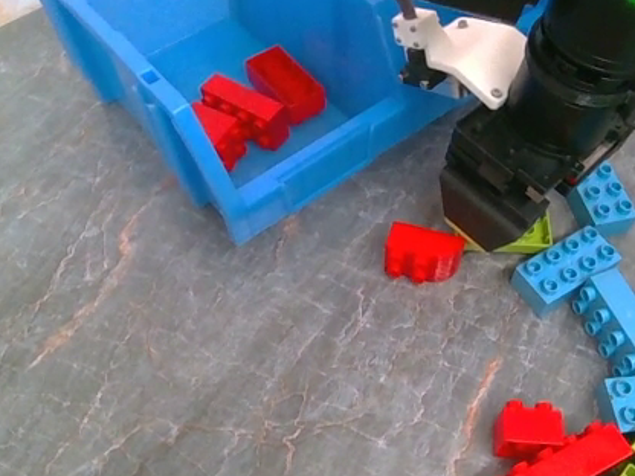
### Length of the light blue brick at (553, 273) (longest side)? Reply in plain English.
Measured along its longest side, the light blue brick at (553, 273) is about 2.6 in.

### how wide would u say the light blue brick at (553, 273) is
Reply in plain English.
Edge to edge, the light blue brick at (553, 273) spans 1.2 in.

